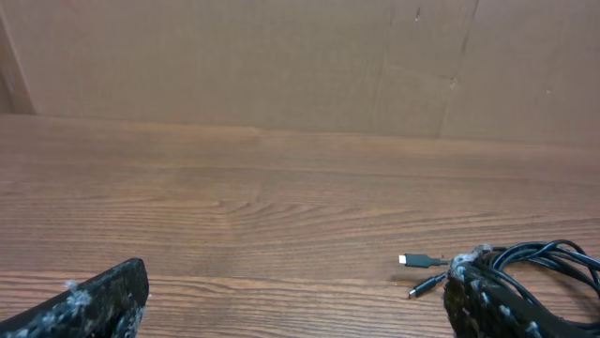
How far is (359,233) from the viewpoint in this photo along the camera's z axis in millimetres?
365

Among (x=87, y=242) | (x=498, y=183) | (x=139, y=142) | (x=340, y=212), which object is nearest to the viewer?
(x=87, y=242)

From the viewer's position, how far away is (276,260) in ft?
1.05

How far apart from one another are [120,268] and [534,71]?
0.73 m

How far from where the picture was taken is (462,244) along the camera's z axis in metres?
0.36

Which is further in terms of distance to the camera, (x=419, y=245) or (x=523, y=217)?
(x=523, y=217)

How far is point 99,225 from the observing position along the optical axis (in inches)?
13.67

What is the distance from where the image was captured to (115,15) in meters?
0.51

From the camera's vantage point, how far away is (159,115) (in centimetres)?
60.1

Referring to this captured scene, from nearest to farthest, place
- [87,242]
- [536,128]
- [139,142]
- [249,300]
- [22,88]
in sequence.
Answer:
[249,300]
[87,242]
[139,142]
[22,88]
[536,128]

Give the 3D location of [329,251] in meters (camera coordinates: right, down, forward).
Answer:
(0.031, 0.089, 0.336)

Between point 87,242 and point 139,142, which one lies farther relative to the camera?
point 139,142

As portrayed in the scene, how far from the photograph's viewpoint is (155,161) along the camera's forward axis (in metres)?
0.48

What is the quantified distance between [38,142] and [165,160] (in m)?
0.23

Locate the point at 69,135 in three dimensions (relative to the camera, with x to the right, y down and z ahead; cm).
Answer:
(-41.3, -6.2, 53.9)

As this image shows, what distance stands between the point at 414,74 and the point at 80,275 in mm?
582

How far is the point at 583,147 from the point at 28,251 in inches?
37.06

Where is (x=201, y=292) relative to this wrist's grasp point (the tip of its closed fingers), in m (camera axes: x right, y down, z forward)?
(-0.092, 0.079, 0.186)

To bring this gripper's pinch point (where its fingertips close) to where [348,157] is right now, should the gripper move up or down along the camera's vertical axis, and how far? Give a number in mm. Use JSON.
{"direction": "up", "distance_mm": 56}

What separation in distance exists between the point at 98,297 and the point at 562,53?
0.76m

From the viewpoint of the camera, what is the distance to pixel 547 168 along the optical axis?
0.54 m

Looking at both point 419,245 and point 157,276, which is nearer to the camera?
point 157,276

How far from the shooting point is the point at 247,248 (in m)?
0.33

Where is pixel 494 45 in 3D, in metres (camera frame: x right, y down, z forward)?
(0.353, -0.227, 0.549)

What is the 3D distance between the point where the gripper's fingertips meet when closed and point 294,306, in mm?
200

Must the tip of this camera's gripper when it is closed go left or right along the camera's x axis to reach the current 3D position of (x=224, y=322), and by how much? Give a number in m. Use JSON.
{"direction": "left", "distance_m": 0.064}

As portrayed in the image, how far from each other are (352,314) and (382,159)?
1.047ft
